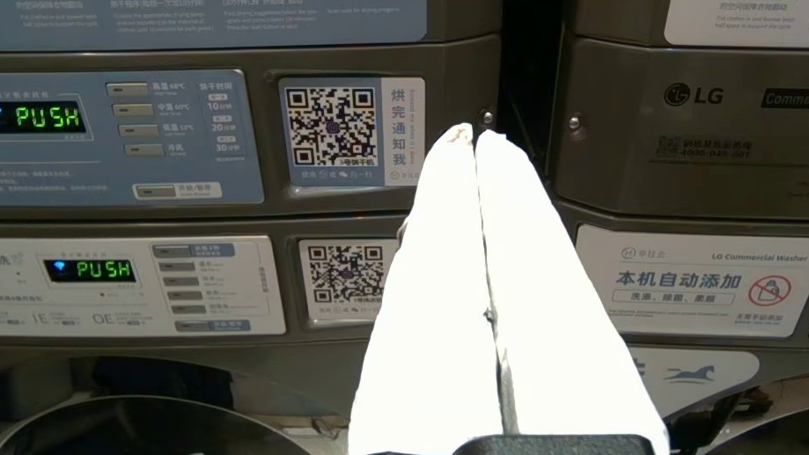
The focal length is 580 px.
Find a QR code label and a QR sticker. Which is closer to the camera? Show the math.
QR code label: pixel (348, 261), depth ≈ 47.7 cm
QR sticker: pixel (333, 112), depth ≈ 40.8 cm
Depths: 40.8 < 47.7
Answer: QR sticker
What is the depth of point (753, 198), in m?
0.425
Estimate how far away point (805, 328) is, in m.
0.486
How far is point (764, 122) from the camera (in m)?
0.394
